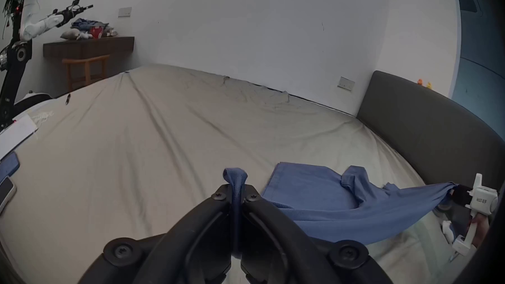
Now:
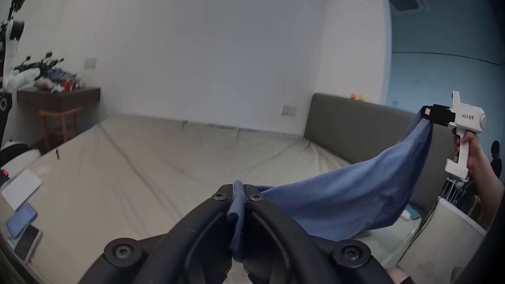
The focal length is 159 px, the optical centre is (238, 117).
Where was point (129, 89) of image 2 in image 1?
[166, 37]
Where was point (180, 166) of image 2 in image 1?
[216, 123]
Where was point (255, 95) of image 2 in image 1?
[312, 58]
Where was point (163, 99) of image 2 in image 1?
[204, 49]
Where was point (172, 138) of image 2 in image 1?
[210, 91]
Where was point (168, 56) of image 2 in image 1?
[214, 3]
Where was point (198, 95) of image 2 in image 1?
[246, 48]
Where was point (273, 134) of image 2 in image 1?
[325, 107]
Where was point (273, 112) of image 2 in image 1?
[329, 82]
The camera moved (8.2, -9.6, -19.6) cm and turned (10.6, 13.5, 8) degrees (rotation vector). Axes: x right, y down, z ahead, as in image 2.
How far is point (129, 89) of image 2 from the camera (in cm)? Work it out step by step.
Match in image 1: (166, 37)
Lens distortion: too large to triangulate
Estimated depth ≈ 128.8 cm
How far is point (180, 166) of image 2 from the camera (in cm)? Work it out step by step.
Match in image 1: (216, 123)
Lens distortion: small
With the camera's turn undone = (216, 123) rotated by (-10.6, -13.5, -8) degrees = (178, 161)
Parallax in y = 161 - 166 = -5 px, too small to triangulate
Estimated depth ≈ 72.8 cm
